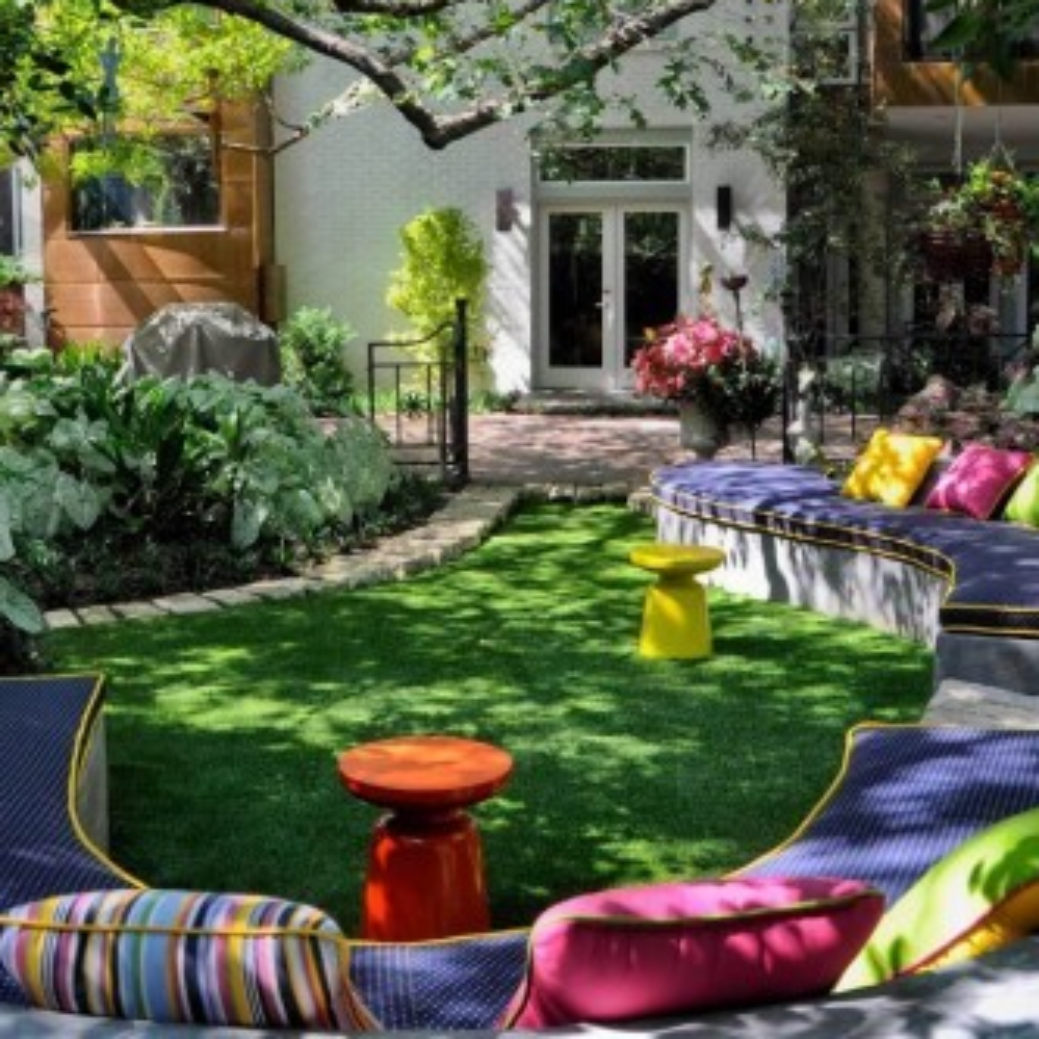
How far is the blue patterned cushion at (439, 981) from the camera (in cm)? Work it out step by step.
Edges: (353, 985), (526, 971)
Actual span ~ 33.1 cm
Span in the image = sqrt((526 - 353)**2 + (985 - 971)**2) = 174 px
Focal length ~ 1690 px
Distance from the camera = focal length * actual span / span in the image = 1690 * 33.1 / 174 = 321.5 cm
